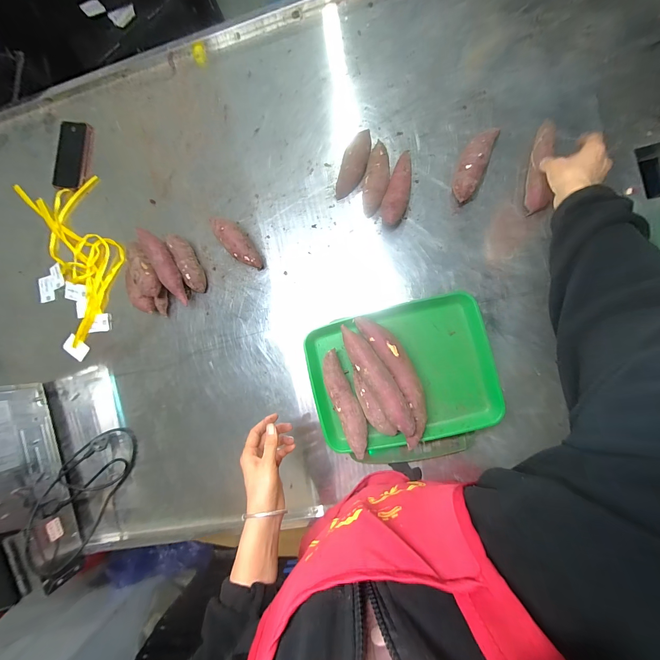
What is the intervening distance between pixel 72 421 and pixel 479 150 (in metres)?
1.07

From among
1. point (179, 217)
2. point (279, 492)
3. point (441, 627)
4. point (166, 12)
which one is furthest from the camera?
point (166, 12)

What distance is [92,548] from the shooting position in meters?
0.64

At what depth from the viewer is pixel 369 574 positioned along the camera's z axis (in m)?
0.19

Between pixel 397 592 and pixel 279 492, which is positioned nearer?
pixel 397 592

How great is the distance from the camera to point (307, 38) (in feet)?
2.02

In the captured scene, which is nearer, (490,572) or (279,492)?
(490,572)

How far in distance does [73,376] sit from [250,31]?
918mm

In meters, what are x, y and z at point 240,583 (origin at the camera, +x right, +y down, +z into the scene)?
(-0.111, 0.313, 0.352)

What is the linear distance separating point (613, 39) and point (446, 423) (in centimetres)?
77.6

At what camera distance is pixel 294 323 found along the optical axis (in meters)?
0.63

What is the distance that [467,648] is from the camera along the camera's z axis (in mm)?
155

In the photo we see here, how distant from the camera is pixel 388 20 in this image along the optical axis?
0.59m

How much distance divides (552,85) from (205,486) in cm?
107.3

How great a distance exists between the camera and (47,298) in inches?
27.37

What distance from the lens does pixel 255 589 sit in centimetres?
34.5

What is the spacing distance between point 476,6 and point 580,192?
50.2 centimetres

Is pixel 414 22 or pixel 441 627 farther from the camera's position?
pixel 414 22

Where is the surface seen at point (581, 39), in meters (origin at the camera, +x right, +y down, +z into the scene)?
(0.476, -0.550, 0.540)

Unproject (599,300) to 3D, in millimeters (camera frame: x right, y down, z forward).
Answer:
(272, -30, 287)

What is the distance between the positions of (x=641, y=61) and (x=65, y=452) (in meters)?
1.43

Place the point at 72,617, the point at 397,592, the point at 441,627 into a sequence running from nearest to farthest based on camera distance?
the point at 441,627, the point at 397,592, the point at 72,617

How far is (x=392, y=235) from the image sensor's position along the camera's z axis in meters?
0.59
